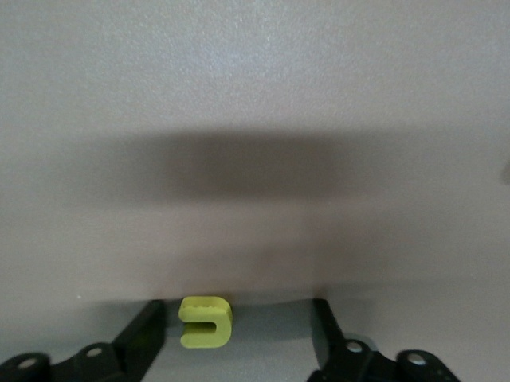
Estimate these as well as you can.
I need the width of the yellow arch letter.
Approx. 2.3 centimetres
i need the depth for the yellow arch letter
Approx. 14.9 centimetres
